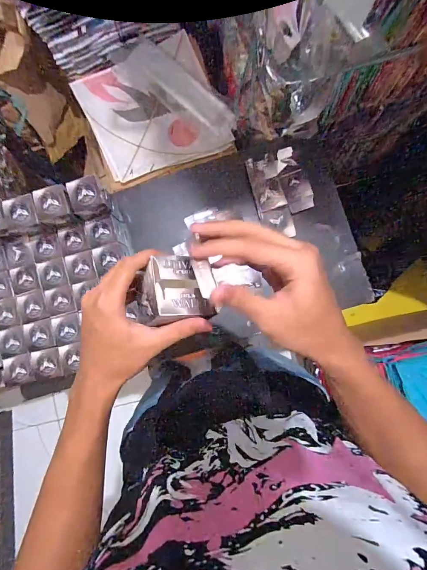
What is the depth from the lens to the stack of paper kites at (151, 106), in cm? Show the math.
Edges: (103, 160), (225, 103)
Physical size across the view ≈ 35.7 cm
Apparent size = √((225 - 103)² + (160 - 103)²) = 135 px
Focal length ≈ 330 px
Depth = focal length · physical size / apparent size = 330 · 35.7 / 135 = 87.3 cm
